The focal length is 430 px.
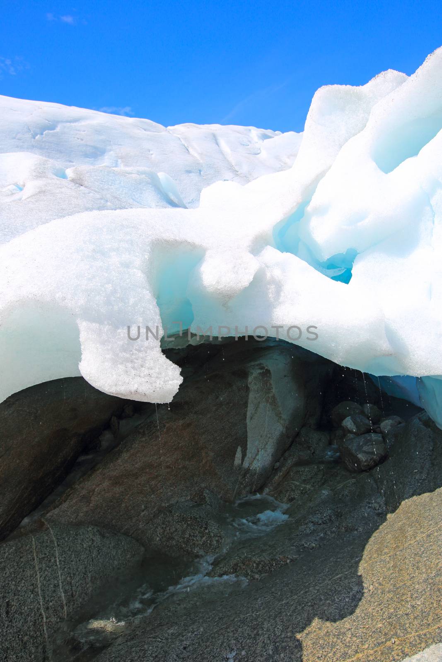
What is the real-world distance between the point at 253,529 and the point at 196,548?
529 mm

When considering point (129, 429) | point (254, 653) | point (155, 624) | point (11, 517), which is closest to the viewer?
point (254, 653)

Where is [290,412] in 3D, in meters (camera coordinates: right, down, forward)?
(0.75, 0.89, 4.63)

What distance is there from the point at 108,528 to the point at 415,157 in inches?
159

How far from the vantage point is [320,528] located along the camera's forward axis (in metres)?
3.45

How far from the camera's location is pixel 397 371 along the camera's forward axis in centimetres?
321

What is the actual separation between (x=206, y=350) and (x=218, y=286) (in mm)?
2133

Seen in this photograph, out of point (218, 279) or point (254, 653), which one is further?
point (218, 279)

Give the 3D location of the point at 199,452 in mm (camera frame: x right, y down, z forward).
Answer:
(-206, 1145, 3992)

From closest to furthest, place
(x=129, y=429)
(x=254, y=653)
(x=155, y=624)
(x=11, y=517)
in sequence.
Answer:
(x=254, y=653), (x=155, y=624), (x=11, y=517), (x=129, y=429)

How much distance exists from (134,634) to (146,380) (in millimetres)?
1746

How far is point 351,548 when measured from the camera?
3033 mm

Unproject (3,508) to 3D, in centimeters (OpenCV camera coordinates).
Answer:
(-168, 137, 328)

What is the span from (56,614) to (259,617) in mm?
1444

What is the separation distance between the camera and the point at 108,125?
11.4m

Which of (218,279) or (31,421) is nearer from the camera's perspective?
(218,279)

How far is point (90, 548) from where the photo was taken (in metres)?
3.30

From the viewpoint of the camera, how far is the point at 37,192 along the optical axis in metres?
5.16

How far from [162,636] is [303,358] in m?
3.17

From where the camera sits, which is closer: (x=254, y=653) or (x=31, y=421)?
(x=254, y=653)

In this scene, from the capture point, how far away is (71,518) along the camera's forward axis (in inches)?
136

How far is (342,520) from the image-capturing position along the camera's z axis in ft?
11.4

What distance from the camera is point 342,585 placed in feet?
8.36
